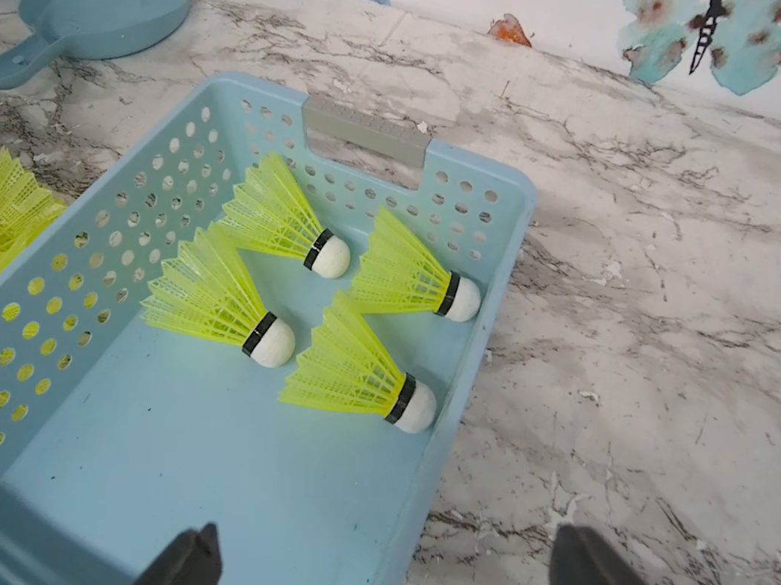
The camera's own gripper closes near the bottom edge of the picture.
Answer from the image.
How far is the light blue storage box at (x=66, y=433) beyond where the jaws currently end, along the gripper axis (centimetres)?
14.0 centimetres
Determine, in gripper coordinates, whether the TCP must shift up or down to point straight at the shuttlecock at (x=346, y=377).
down
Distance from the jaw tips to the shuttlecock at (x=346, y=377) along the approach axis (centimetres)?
14.2 centimetres
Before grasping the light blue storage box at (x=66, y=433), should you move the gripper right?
no
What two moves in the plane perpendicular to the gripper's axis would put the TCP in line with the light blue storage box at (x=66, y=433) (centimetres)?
left by 16.5 centimetres, down by 10.1 centimetres
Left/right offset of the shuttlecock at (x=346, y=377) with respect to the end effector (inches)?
left by 0.6 inches
